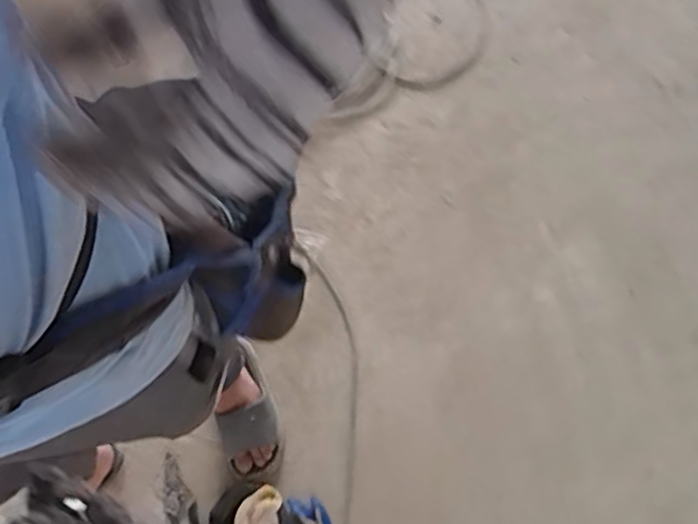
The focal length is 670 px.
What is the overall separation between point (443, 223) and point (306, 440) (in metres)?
0.53

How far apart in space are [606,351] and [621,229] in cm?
26.1

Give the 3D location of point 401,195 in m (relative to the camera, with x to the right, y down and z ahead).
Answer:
(0.112, -0.140, 1.444)

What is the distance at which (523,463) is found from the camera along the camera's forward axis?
1.27 meters

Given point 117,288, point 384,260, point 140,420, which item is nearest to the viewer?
point 117,288

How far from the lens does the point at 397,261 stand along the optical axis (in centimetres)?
142.1

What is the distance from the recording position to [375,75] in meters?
1.57

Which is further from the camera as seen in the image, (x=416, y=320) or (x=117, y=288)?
(x=416, y=320)

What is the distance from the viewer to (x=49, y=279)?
362mm

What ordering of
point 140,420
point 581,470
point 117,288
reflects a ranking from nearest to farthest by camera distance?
point 117,288
point 140,420
point 581,470

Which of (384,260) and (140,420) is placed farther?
(384,260)

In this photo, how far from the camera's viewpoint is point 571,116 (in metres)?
1.49

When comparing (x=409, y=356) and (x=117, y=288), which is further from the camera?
(x=409, y=356)

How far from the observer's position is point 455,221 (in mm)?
1430

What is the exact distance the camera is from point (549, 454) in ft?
4.20

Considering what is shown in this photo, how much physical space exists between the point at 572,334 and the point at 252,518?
712mm

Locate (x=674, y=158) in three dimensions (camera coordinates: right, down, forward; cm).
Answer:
(68.8, -21.8, 145.8)

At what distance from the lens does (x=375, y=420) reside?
1.32 m

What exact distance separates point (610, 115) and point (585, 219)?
0.797 feet

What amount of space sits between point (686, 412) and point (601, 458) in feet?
0.62

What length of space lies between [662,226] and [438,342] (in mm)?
522

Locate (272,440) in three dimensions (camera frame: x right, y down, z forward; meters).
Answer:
(-0.145, 0.340, 1.266)

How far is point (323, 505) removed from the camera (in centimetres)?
126.8
